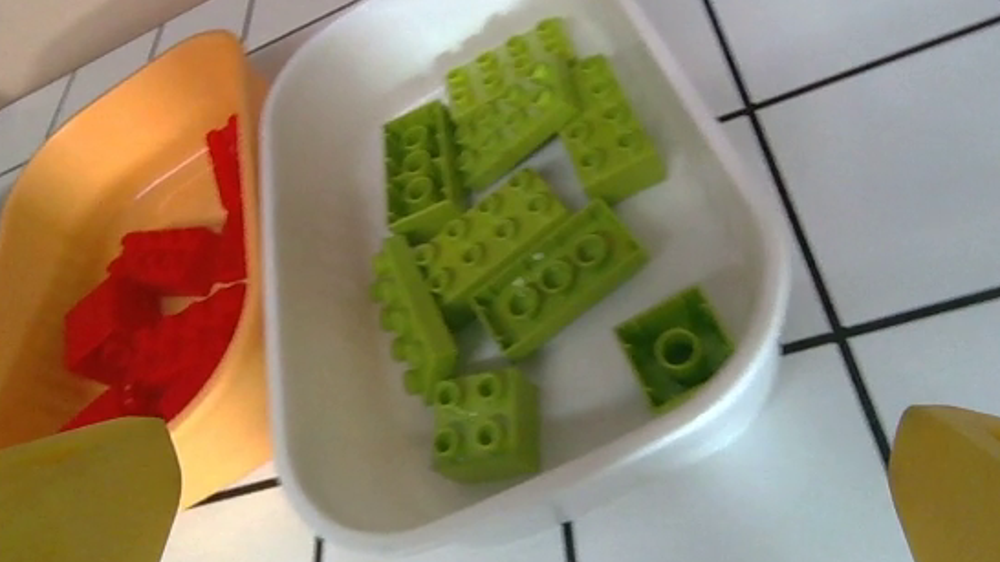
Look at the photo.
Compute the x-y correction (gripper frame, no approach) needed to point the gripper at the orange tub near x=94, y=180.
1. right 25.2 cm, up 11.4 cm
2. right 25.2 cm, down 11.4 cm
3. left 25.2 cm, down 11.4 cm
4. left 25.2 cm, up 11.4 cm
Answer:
3. left 25.2 cm, down 11.4 cm
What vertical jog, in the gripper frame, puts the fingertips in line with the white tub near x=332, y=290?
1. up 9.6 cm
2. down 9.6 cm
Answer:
2. down 9.6 cm
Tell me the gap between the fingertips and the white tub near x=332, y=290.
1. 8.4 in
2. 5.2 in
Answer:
1. 8.4 in
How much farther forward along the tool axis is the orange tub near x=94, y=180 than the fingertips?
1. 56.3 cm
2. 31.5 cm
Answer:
2. 31.5 cm
